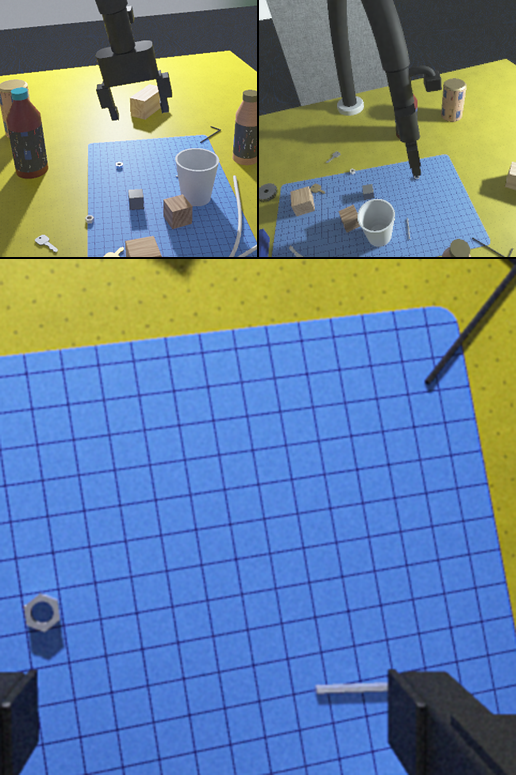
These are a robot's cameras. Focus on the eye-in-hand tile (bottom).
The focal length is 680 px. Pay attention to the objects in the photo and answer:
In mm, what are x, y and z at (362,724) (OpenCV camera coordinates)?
(43, 87, 296)

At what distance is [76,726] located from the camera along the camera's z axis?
0.877 ft

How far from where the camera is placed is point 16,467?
266 millimetres

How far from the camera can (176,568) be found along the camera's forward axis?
0.919 feet

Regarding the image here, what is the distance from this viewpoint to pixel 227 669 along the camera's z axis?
11.15 inches

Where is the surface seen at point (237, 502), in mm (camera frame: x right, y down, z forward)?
(-9, -6, 288)

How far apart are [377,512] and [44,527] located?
0.141 m

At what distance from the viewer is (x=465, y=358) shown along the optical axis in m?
0.317

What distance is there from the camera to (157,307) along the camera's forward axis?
0.931ft

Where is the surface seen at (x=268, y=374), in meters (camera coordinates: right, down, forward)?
(0.004, -0.061, 0.293)

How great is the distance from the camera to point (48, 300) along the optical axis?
0.273m

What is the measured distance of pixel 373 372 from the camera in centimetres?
30.5

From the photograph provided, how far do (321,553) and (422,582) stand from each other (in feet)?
0.153

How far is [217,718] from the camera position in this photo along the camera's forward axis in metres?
0.281
